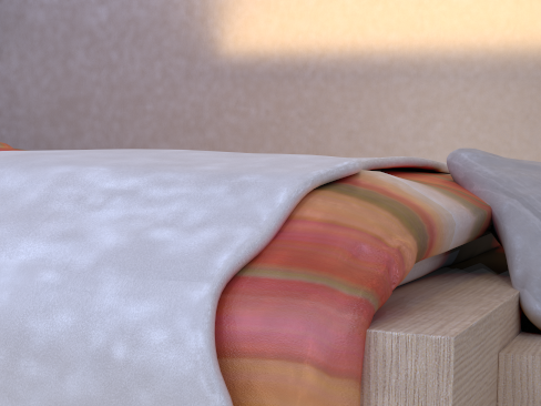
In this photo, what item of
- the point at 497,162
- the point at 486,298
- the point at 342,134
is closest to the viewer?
the point at 486,298

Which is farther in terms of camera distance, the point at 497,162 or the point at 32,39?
the point at 32,39

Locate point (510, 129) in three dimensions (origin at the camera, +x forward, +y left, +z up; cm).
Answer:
(391, -97, 30)

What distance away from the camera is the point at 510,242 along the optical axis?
1.28m

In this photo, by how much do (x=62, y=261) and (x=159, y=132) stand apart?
11.8 feet

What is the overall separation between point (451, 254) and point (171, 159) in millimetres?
432

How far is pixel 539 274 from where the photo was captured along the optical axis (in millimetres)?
1202

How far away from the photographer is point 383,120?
4.13m

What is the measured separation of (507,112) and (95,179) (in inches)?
119

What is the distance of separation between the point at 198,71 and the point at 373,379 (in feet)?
12.0

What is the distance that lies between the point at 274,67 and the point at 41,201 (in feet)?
10.7

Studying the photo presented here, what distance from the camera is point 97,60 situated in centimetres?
470

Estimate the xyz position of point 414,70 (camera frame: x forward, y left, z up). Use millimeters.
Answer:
(4064, -598, 554)

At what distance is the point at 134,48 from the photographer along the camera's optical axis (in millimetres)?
4612

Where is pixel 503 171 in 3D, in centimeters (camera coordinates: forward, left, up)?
(148, -36, 5)

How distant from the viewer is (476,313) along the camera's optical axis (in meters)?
1.02

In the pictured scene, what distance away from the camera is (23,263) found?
3.40 feet

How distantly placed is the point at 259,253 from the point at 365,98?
127 inches

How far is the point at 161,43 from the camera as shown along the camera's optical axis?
4.55 m

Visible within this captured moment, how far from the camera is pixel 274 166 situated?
1146 mm

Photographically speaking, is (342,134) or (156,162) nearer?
(156,162)

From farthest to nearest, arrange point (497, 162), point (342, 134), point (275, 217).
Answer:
point (342, 134), point (497, 162), point (275, 217)

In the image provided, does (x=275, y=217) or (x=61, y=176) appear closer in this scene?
(x=275, y=217)
